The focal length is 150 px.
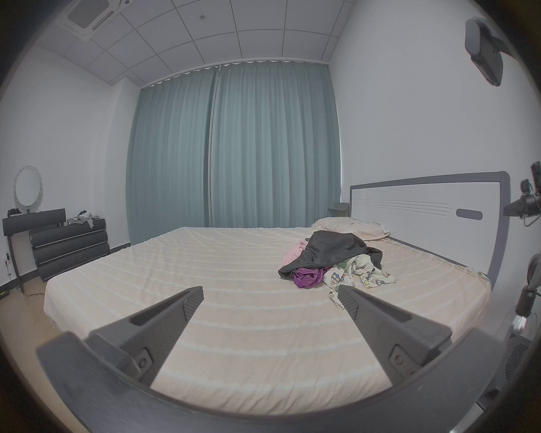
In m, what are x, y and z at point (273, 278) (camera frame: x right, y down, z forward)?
(0.016, 0.242, 0.547)

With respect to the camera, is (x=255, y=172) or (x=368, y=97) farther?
(x=255, y=172)

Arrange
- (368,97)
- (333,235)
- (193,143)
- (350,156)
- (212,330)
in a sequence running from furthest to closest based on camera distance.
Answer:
(193,143) > (350,156) > (368,97) > (333,235) > (212,330)

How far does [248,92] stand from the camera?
1.64m

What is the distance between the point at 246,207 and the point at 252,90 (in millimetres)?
1654

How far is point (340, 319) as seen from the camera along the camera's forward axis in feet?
1.02

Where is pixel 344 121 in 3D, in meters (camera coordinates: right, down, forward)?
(0.948, -1.196, 1.514)

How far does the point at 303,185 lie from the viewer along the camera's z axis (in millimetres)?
1782

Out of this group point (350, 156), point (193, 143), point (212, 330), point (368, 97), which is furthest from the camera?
point (193, 143)

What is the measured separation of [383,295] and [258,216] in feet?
5.13

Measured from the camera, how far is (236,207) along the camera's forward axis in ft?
5.93

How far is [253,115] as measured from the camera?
1.68 meters

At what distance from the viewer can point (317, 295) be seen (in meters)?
0.42

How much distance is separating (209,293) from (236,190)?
4.884 ft

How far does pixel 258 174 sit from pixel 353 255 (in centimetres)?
147.4

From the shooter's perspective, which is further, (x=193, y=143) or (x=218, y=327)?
(x=193, y=143)

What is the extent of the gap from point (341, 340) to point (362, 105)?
1.82 m

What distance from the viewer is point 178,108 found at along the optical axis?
5.418 ft

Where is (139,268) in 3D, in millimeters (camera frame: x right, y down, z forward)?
(-629, 252, 537)

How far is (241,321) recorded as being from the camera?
12.73 inches

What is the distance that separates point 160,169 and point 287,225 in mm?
1967

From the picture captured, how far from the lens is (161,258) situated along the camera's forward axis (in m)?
0.68

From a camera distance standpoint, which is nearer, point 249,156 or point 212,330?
point 212,330
